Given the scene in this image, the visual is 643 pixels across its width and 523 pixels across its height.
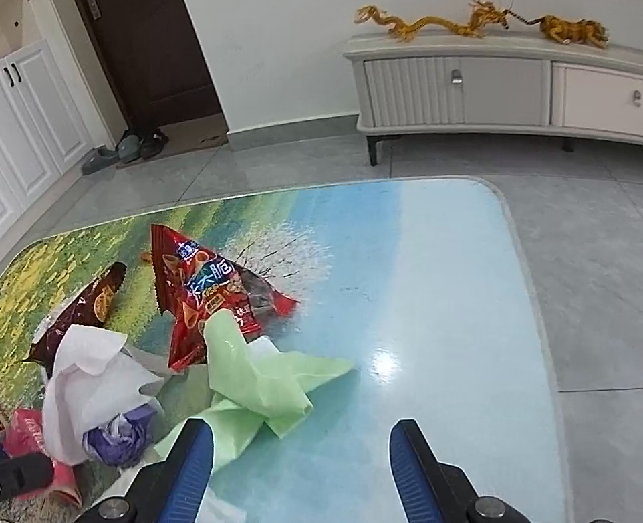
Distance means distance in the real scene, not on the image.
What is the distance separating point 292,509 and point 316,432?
0.04 metres

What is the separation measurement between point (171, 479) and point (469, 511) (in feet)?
0.22

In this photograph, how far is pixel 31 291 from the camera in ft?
1.21

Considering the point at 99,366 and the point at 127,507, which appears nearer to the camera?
the point at 127,507

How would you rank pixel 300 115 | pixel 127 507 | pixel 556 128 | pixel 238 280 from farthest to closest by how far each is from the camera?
pixel 300 115 > pixel 556 128 > pixel 238 280 > pixel 127 507

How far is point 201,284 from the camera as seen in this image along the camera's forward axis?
0.22 meters

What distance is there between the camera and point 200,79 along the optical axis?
2.14 metres

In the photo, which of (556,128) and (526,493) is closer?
(526,493)

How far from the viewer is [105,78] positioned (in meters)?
2.15

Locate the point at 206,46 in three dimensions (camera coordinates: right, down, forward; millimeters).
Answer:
(-442, -887, 1462)

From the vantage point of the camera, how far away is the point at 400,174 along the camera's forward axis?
4.262 ft

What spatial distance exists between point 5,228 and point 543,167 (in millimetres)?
2356

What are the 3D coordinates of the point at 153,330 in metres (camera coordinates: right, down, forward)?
(-0.120, 0.047, 0.274)

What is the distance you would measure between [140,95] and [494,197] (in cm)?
252.6

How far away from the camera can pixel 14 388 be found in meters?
0.26

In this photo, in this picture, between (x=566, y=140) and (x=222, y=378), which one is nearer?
(x=222, y=378)

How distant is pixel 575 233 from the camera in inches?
37.44

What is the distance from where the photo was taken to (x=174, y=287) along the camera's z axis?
238 millimetres

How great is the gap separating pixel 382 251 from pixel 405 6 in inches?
52.28

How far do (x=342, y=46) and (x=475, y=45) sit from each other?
0.52 metres

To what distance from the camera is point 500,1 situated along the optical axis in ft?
3.68

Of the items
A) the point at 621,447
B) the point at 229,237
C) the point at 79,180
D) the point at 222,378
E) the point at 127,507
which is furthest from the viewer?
the point at 79,180

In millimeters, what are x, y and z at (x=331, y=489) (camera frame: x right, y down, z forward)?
(6, 102, 166)
